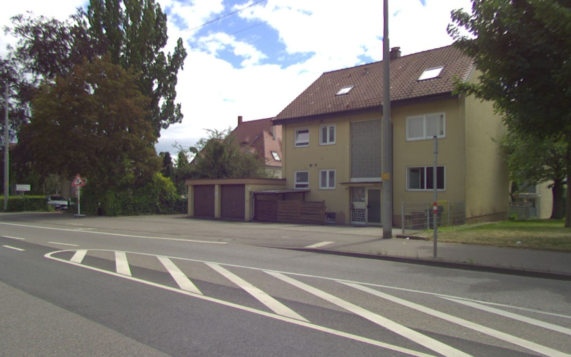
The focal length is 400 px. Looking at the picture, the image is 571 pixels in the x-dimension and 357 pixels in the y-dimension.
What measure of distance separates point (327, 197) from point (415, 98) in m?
7.45

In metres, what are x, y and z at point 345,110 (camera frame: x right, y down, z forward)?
(3.53, -3.90, 23.82)

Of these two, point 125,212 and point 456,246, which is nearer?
point 456,246

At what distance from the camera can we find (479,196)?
22.3 metres

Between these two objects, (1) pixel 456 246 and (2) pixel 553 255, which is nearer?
(2) pixel 553 255

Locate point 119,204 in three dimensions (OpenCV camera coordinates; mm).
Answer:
(-11294, 1740, 26505)

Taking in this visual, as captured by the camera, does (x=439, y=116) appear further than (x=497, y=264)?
Yes

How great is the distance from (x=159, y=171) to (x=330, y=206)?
12981 millimetres

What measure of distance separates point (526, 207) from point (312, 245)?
29.4 meters

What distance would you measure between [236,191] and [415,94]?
11650 mm

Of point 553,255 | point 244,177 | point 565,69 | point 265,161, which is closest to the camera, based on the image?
point 565,69

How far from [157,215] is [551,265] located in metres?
24.9

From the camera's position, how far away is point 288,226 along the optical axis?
22.6m

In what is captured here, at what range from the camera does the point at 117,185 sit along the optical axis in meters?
26.5

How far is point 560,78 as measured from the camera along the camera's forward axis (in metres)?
9.96

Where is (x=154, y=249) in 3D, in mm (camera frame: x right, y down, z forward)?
(-4261, 2246, 12724)

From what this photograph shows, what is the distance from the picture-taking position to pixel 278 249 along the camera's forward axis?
12.4 metres

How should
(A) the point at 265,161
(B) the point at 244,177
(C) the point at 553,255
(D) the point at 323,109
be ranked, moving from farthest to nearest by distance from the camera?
(A) the point at 265,161 → (B) the point at 244,177 → (D) the point at 323,109 → (C) the point at 553,255

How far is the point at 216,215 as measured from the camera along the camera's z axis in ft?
84.5

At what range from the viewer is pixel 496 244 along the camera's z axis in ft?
40.6

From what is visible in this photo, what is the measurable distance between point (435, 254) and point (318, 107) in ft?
55.1

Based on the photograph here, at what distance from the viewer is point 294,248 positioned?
12337 mm

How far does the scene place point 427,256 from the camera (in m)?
10.8
